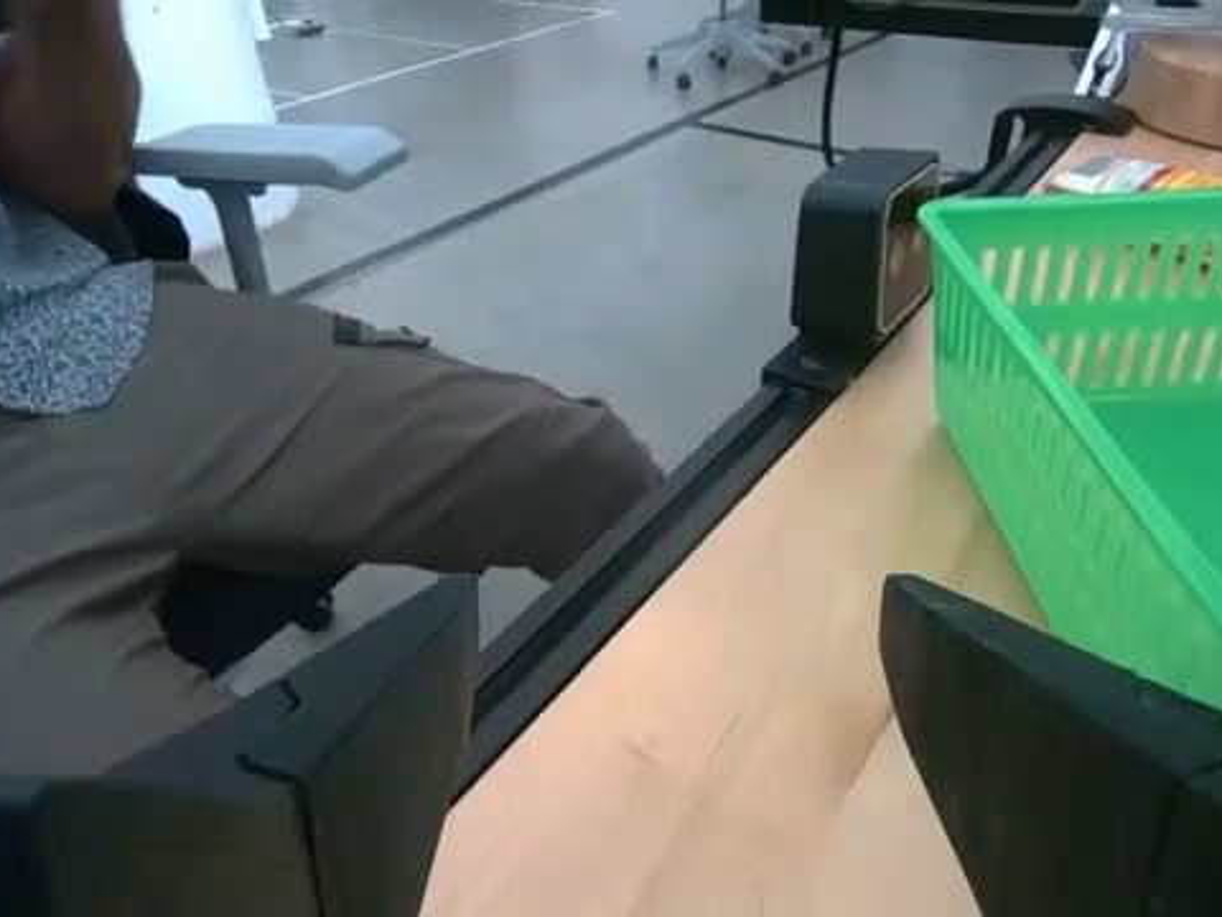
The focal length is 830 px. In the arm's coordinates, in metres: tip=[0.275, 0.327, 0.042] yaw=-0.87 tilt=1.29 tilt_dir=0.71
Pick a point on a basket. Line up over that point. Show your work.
Basket: at (1182, 434)
Where the gripper would land: (692, 829)
Error right in the image ≈ 0.140 m
Error up in the image ≈ 0.106 m
Image right, in the arm's axes = (cos(yaw), sin(yaw)) = (cos(-0.87), sin(-0.87)) = (0.645, -0.764)
Image up, in the arm's axes = (-sin(yaw), cos(yaw)) = (0.764, 0.645)
Move = error right · image right + error up · image up = 0.140 · (0.645, -0.764) + 0.106 · (0.764, 0.645) = (0.171, -0.039) m
New position = tip + move = (0.275, 0.327) + (0.171, -0.039) = (0.446, 0.288) m
Distance to move = √(0.171² + (-0.039)²) = 0.175 m
Lined up before the move (within 0.02 m)? 0.175 ≥ 0.02, so no
